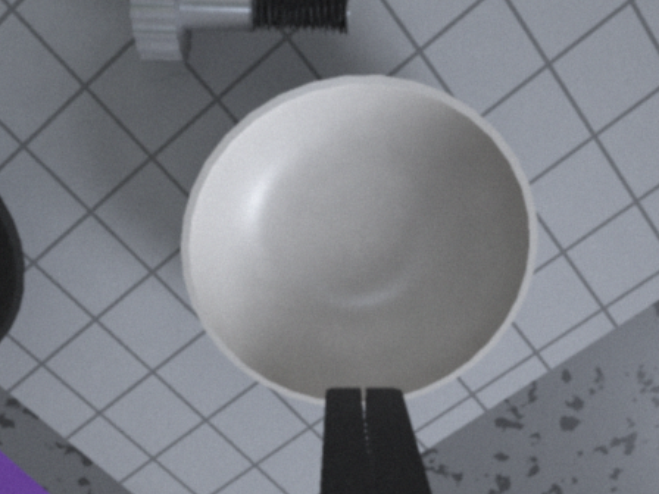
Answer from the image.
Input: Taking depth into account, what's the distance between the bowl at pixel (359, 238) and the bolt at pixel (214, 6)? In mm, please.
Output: Straight line: 111 millimetres.
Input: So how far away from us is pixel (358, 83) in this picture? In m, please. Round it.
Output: That's 0.22 metres.
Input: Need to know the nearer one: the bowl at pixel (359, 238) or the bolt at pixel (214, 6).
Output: That would be the bolt.
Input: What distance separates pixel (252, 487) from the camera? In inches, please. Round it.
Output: I'd estimate 13 inches.
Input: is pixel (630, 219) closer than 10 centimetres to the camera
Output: No
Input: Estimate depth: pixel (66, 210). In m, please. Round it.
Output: Looks like 0.28 metres.
